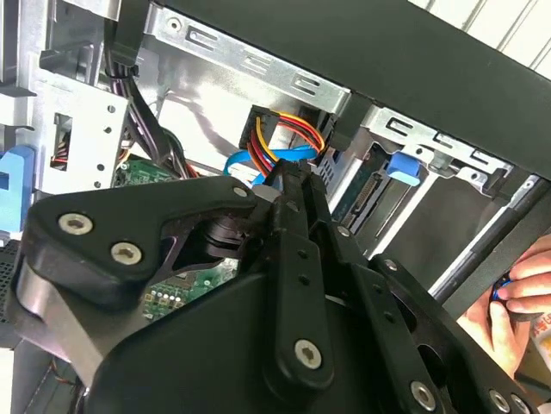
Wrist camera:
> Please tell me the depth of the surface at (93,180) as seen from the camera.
Roughly 16.7 centimeters.
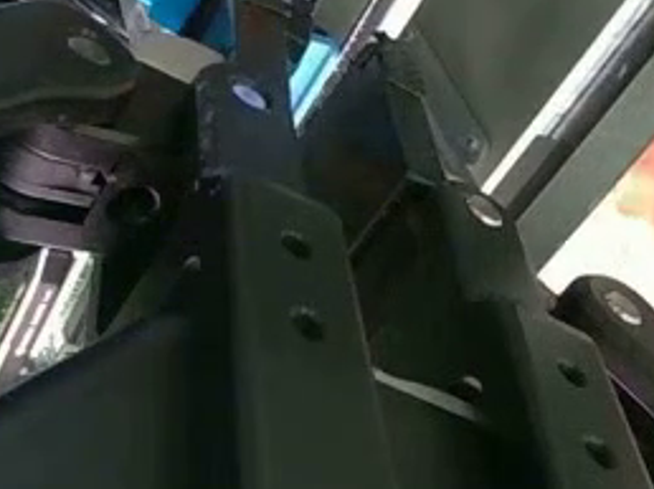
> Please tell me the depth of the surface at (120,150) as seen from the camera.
Roughly 11.0 centimeters.
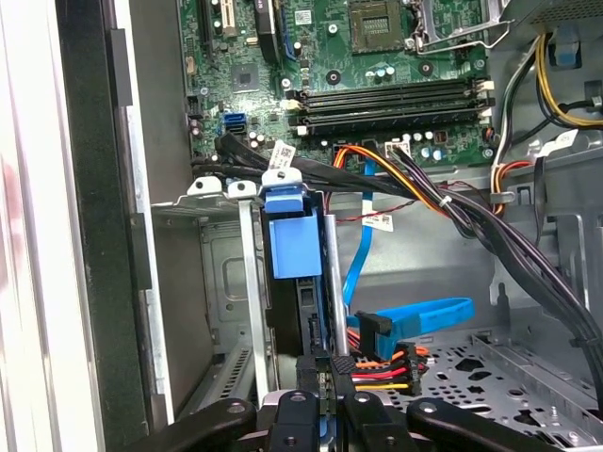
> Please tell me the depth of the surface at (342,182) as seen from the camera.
Roughly 24.4 centimeters.
